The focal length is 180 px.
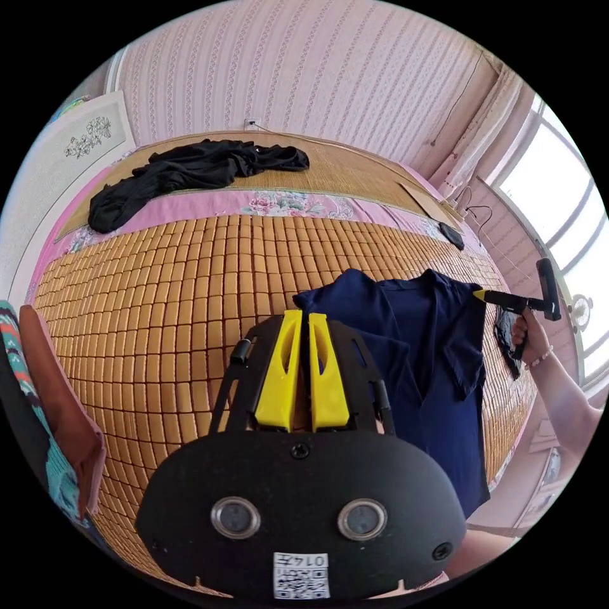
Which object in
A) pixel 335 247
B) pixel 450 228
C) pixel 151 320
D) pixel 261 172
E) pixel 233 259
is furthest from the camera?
pixel 450 228

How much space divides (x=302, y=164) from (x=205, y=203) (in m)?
0.481

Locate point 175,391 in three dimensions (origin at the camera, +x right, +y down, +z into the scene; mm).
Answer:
(-206, 126, 222)

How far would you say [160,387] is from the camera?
218 millimetres

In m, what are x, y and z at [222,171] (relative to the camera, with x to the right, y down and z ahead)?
(-0.269, -0.449, 0.434)

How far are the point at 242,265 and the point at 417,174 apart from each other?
197.7cm

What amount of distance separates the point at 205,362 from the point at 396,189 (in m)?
1.171

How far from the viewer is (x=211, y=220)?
388mm

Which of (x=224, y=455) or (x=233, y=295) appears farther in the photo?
(x=233, y=295)

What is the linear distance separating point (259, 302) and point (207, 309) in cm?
9.6

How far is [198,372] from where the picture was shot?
0.246 metres

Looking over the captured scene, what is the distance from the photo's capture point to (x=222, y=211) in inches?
16.49

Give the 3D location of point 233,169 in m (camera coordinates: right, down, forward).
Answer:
(-0.246, -0.477, 0.462)

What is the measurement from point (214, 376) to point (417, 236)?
79.9 cm

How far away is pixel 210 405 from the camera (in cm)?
22.9

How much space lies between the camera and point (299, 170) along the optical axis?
629 mm

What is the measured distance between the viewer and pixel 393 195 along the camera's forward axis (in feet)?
2.458

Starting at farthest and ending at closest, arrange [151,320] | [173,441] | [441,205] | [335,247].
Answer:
[441,205]
[335,247]
[151,320]
[173,441]

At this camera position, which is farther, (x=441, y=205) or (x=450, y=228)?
(x=441, y=205)

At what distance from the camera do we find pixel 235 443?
47mm

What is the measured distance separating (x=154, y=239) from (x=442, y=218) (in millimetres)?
1383

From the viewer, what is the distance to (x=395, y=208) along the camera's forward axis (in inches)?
26.52

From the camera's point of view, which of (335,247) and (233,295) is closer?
(233,295)
